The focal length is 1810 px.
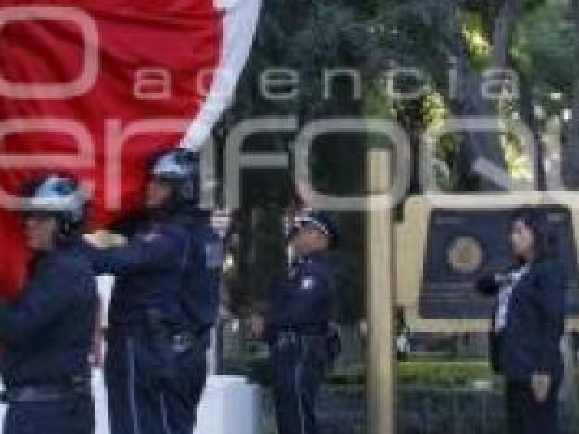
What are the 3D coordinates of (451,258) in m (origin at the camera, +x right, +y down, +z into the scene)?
(1.21, 0.31, 13.70)

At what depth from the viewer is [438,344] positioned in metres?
32.7

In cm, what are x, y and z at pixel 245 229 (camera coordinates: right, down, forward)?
(-58, 16, 2400)

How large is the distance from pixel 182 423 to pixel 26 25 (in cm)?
225

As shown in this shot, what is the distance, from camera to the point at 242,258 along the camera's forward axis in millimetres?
24994

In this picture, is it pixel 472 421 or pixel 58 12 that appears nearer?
pixel 58 12

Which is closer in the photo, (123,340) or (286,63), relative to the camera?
(123,340)

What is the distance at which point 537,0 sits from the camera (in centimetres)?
2858

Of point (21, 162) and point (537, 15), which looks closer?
point (21, 162)

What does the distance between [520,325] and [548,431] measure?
24.3 inches

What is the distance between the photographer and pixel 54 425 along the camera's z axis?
7.22m

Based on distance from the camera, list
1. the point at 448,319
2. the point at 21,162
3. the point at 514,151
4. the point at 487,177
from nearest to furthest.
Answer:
the point at 21,162 < the point at 448,319 < the point at 487,177 < the point at 514,151

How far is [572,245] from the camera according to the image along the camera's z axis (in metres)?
13.7

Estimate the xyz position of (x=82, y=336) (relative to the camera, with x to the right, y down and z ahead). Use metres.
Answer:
(-0.83, 0.48, 7.32)

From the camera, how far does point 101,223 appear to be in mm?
8917

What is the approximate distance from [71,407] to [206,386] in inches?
131

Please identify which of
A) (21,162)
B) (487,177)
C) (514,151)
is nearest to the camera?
(21,162)

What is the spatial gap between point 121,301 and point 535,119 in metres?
21.1

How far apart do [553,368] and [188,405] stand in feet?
7.72

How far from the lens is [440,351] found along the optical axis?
31.9 metres

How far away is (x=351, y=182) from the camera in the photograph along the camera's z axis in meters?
20.9

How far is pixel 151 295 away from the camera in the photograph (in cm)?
909

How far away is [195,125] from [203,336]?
43.5 inches
